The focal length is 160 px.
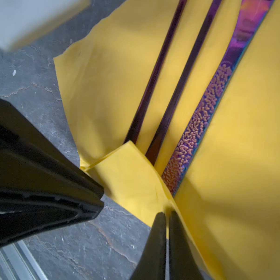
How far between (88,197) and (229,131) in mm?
95

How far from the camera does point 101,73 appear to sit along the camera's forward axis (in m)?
0.140

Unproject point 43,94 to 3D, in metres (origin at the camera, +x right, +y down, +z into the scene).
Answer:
(-0.104, -0.047, 0.193)

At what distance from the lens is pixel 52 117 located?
0.183m

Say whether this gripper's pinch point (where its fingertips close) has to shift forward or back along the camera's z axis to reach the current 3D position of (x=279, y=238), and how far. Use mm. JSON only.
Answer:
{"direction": "back", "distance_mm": 22}

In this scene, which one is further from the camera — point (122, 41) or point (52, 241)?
point (52, 241)

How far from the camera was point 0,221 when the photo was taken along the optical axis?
3.98 inches

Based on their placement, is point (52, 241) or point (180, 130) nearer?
point (180, 130)

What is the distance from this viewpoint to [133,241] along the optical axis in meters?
0.126

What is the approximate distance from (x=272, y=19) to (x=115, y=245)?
0.592 feet

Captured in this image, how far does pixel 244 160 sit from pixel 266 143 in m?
0.015

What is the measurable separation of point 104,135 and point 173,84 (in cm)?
7.0

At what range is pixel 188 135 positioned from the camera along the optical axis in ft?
0.322

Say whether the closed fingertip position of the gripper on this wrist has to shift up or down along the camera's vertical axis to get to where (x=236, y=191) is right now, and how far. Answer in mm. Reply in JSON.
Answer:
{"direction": "up", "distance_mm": 19}

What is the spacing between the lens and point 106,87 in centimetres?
13.7

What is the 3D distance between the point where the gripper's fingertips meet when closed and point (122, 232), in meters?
0.052

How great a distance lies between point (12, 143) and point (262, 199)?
0.441 feet

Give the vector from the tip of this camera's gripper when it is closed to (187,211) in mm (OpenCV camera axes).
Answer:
(15, -3, 5)

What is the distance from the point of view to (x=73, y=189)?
0.099 m

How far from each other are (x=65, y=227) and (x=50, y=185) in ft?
0.337

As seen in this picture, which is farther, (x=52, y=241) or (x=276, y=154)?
(x=52, y=241)

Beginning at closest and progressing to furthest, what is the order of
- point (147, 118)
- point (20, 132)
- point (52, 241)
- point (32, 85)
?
1. point (20, 132)
2. point (147, 118)
3. point (52, 241)
4. point (32, 85)

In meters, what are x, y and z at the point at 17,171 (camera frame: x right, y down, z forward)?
(-0.053, 0.013, 0.080)

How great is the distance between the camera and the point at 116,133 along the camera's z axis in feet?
0.434

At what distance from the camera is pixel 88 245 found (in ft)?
0.502

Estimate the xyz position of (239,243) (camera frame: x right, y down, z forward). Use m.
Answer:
(0.058, 0.056, 0.084)

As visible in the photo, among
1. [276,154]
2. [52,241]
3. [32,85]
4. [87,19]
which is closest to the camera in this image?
[276,154]
